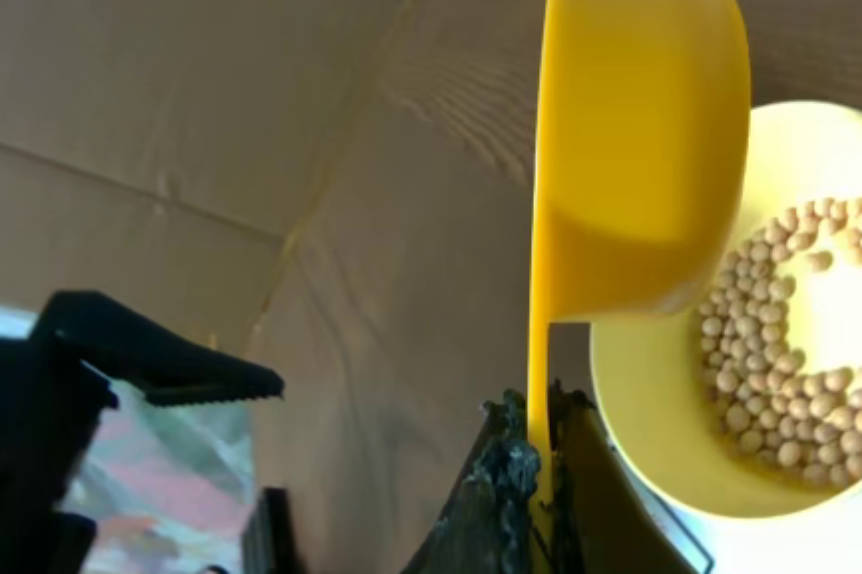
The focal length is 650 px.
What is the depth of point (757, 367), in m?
0.207
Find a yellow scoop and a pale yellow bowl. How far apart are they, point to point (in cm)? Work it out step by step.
Yellow scoop: at (647, 72), depth ≈ 9.3 cm
Pale yellow bowl: at (825, 152), depth ≈ 19.3 cm
Difference across the image ≈ 7.3 cm
Depth difference = 19.3 - 9.3 = 10.0 cm
Total distance = √(difference across the image² + depth difference²) = √(7.3² + 10.0²) = 12.4 cm
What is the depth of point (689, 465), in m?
0.193
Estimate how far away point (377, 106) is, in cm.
83.4
